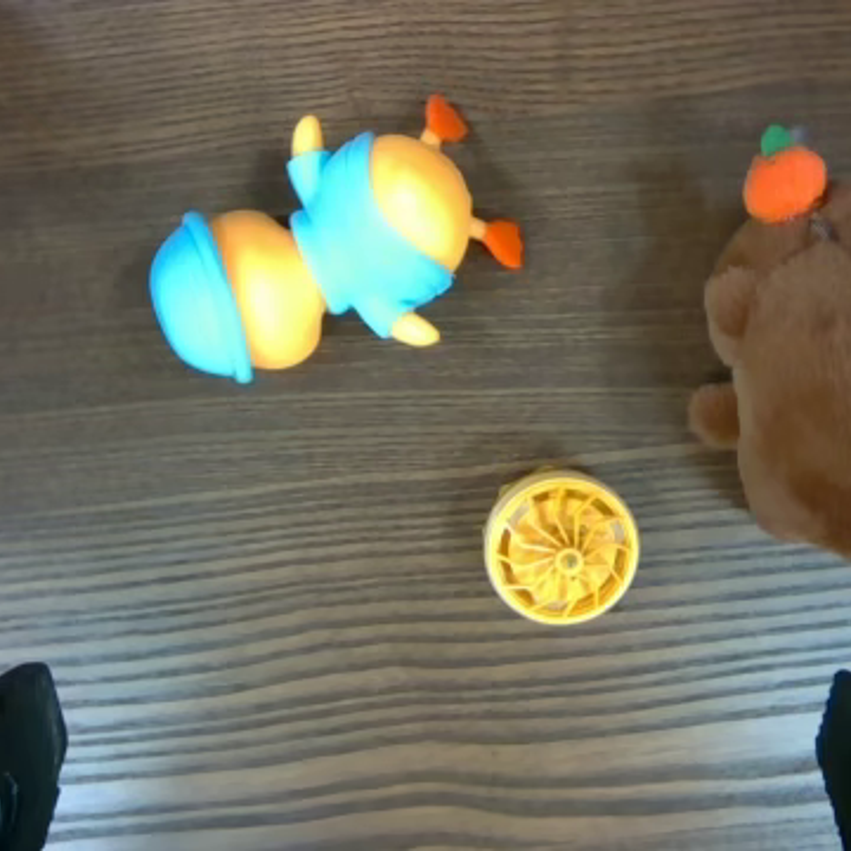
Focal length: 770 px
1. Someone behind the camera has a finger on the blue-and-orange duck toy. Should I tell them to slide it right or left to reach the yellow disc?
right
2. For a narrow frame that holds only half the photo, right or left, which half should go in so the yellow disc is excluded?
left
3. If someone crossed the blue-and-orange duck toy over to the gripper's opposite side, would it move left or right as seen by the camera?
right
